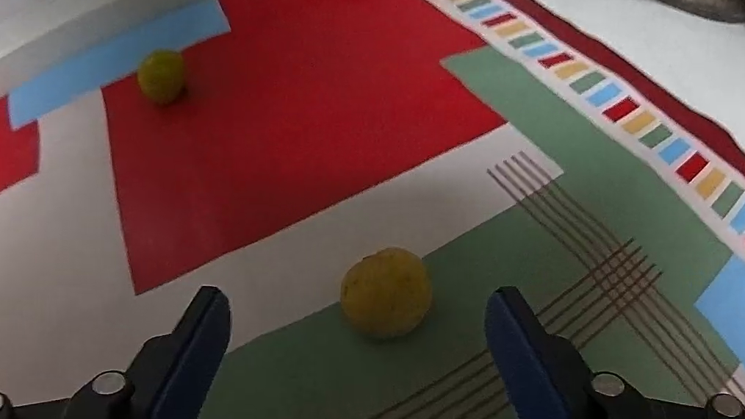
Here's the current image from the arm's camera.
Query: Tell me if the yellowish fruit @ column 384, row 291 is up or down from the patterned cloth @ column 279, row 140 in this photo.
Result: down
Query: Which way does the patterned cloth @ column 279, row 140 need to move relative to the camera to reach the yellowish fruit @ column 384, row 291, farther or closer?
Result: closer
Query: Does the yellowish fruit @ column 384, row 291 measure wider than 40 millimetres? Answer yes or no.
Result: no
